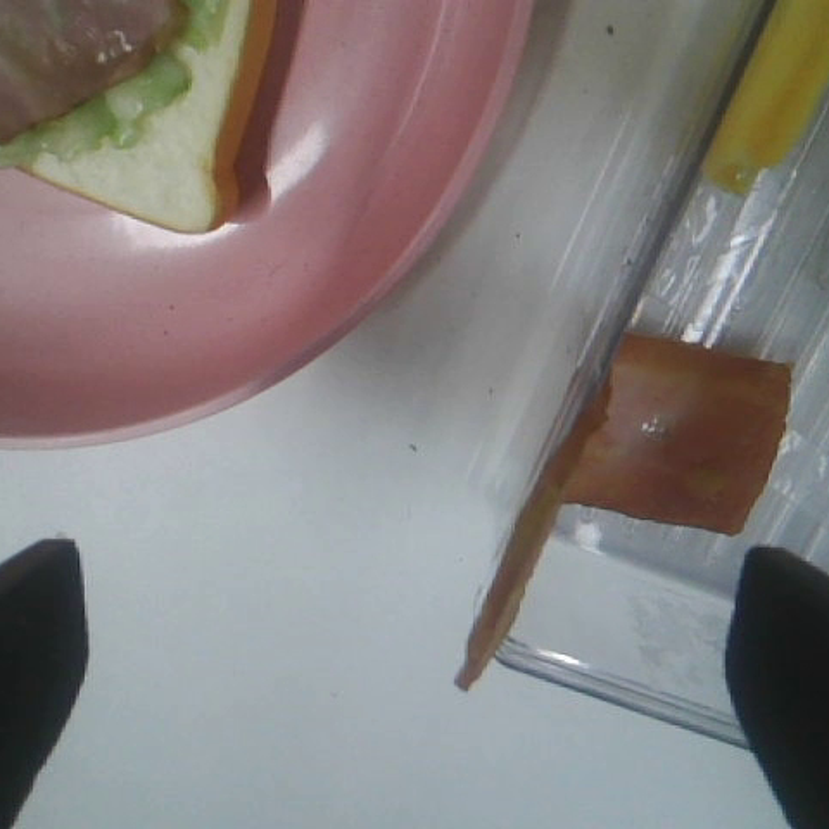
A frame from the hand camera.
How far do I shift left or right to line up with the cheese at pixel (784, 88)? right 0.052m
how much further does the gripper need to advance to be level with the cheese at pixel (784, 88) 0.025m
